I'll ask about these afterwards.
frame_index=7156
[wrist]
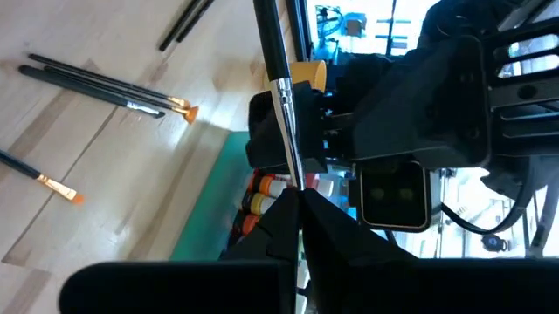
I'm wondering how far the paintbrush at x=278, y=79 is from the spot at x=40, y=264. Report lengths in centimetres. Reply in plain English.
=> About 24.6 cm apart.
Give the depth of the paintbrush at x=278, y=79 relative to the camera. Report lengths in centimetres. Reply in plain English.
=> Roughly 9.3 cm from the viewpoint.
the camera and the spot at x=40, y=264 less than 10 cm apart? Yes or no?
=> no
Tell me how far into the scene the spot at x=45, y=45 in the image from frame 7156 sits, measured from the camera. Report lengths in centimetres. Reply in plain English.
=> Its depth is about 19.5 cm.
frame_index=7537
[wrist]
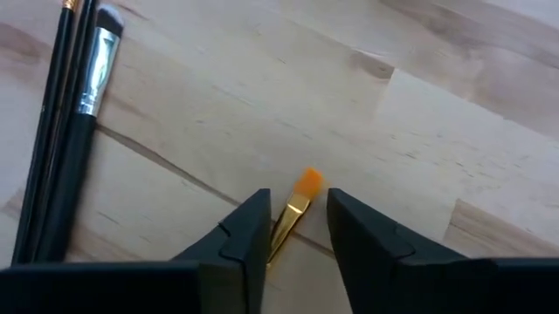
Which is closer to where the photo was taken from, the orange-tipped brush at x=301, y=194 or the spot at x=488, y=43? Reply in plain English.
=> The orange-tipped brush at x=301, y=194 is nearer the lens.
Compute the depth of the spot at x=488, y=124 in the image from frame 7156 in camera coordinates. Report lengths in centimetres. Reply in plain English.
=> About 12.1 cm from the camera.
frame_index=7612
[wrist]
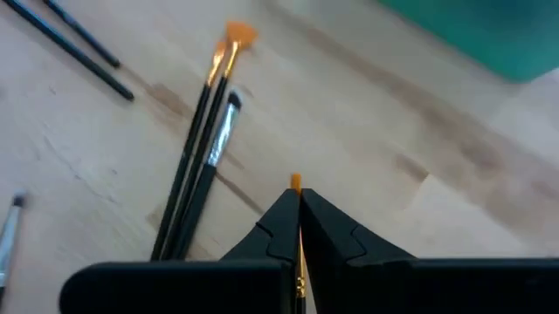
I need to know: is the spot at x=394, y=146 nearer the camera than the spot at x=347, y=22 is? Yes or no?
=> yes
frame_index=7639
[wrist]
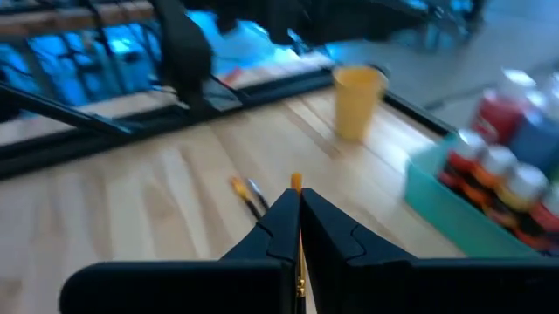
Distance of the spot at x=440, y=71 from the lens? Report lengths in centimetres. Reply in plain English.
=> Its depth is about 265.0 cm.
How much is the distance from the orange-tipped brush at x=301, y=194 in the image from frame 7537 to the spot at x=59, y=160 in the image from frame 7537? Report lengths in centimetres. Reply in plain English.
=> roughly 9.5 cm
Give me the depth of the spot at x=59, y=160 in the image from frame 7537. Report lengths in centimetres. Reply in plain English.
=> The depth is 11.0 cm.
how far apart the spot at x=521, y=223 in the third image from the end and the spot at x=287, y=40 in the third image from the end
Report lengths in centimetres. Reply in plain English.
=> Close to 12.3 cm.
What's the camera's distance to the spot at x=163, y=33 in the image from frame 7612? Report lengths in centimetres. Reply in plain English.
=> It's 20.7 cm away.
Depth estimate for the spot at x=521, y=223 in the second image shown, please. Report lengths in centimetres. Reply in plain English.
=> Roughly 11.1 cm.
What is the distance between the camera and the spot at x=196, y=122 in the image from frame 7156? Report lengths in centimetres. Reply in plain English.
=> 36.9 cm.
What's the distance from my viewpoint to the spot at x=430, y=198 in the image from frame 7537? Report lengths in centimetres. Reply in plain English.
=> Its depth is about 11.3 cm.
